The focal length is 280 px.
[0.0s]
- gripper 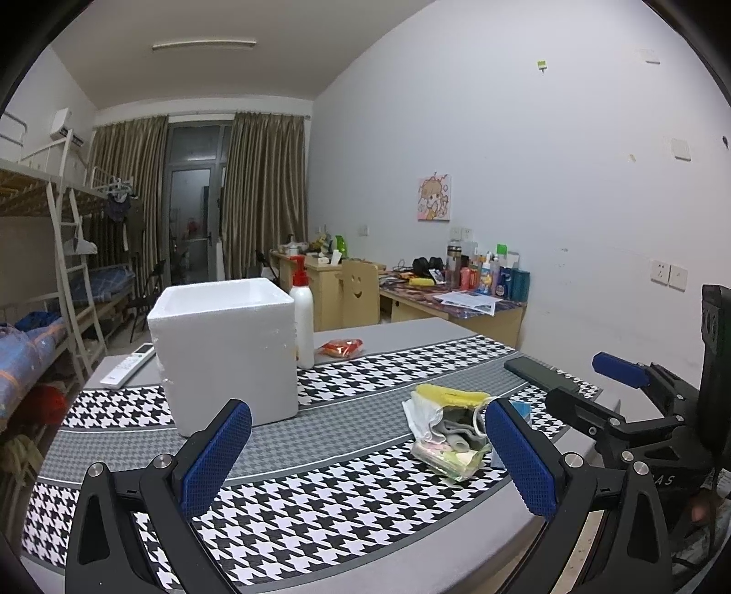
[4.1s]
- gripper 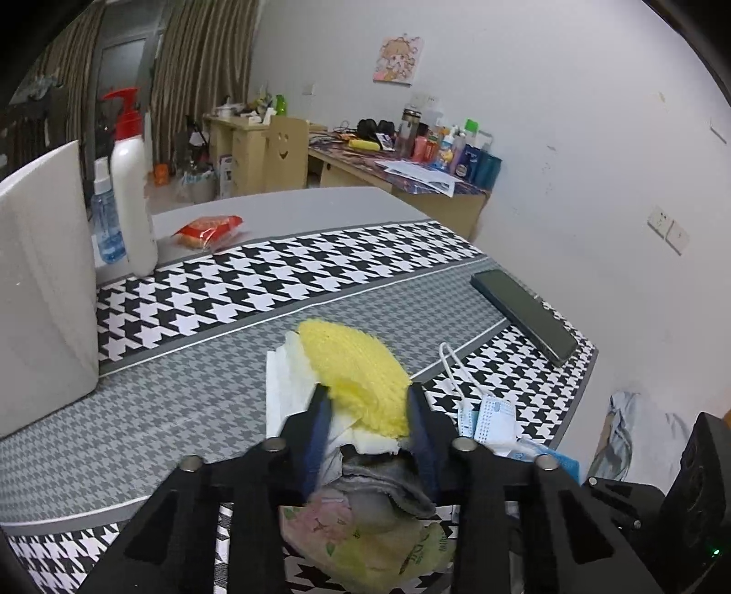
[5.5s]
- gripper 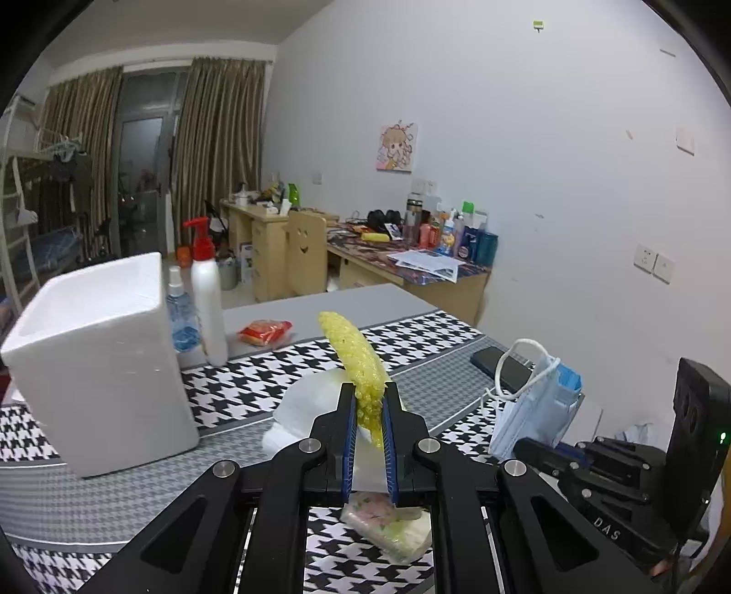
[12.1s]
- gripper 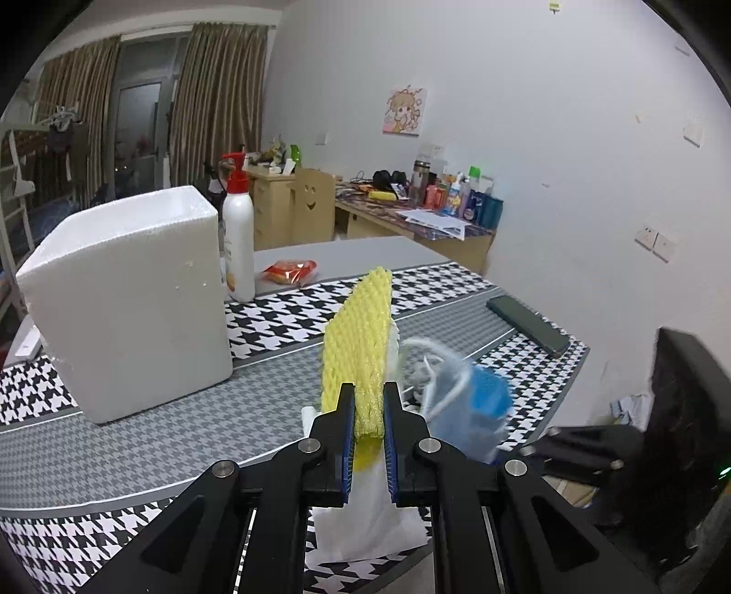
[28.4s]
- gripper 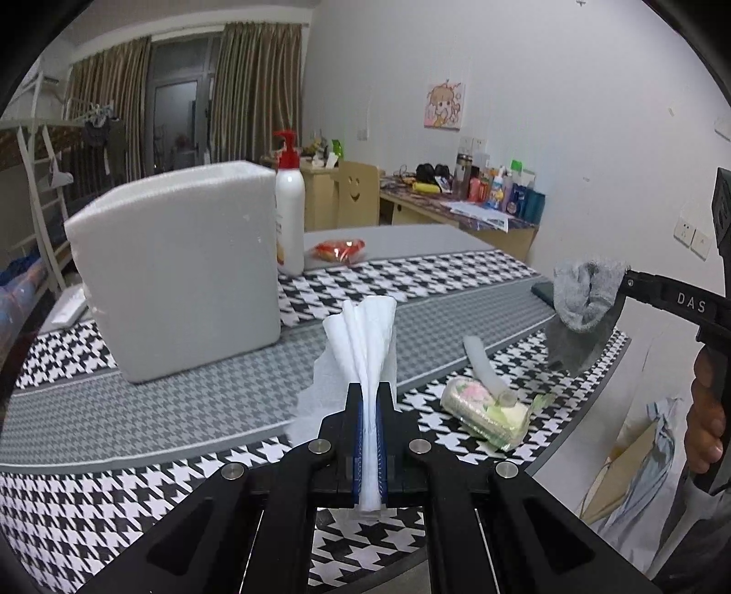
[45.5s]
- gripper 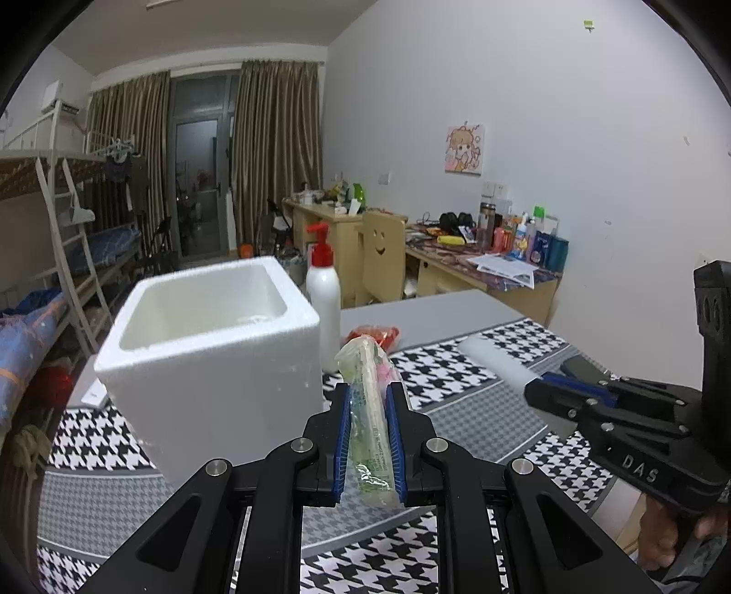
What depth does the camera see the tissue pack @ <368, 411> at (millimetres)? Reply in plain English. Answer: Estimated at 108mm.
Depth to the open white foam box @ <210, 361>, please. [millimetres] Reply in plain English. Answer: I'd say 160mm.
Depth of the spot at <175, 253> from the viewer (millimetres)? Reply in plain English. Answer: I'd say 2690mm.
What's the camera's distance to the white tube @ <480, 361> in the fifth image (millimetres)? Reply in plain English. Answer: Approximately 260mm.
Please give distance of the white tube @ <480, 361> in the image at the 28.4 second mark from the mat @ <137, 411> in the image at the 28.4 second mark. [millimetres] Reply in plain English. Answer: approx 323mm
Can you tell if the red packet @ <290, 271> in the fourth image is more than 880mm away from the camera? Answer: No
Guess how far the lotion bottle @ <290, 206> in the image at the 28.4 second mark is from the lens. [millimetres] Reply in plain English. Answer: 325mm.
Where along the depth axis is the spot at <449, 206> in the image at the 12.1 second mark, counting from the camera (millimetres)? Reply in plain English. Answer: 1173mm.
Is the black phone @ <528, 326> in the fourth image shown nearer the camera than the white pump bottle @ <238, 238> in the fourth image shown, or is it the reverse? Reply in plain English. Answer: I'd say the white pump bottle.
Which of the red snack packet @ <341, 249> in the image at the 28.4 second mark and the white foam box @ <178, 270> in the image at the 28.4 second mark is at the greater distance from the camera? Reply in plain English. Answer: I think the red snack packet.
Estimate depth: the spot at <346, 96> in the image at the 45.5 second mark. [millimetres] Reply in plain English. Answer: I'd estimate 2422mm.
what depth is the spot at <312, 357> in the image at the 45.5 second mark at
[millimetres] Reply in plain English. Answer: Roughly 200mm.
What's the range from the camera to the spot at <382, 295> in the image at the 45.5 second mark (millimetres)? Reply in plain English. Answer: Its depth is about 1357mm.
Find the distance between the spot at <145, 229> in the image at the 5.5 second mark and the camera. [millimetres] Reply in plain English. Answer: The depth is 2682mm.
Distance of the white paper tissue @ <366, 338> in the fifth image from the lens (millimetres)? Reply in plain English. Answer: It's roughly 141mm from the lens.
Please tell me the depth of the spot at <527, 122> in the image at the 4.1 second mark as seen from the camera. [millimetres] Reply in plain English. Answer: 741mm, roughly.
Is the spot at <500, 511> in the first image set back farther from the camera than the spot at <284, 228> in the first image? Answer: No
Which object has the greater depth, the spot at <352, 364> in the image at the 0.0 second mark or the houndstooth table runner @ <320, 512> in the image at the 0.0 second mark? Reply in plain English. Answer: I'd go with the spot at <352, 364> in the image at the 0.0 second mark.
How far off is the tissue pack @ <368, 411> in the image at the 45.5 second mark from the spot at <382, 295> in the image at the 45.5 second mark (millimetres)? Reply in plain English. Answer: It's about 1259mm.
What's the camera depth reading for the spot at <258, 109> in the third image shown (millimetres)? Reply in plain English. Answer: Somewhere near 2747mm.
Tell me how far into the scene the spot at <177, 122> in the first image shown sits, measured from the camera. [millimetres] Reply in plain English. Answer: That's 2472mm.
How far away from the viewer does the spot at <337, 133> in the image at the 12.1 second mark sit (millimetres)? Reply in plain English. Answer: It's 1799mm away.
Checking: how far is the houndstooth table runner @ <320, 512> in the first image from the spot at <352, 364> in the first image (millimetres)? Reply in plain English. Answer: About 321mm, straight-line.
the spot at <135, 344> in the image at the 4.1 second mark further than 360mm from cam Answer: No
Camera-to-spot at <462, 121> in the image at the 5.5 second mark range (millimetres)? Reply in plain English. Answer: It's roughly 1066mm from the lens.
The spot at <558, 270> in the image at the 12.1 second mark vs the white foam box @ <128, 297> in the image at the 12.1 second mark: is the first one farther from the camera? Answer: Yes
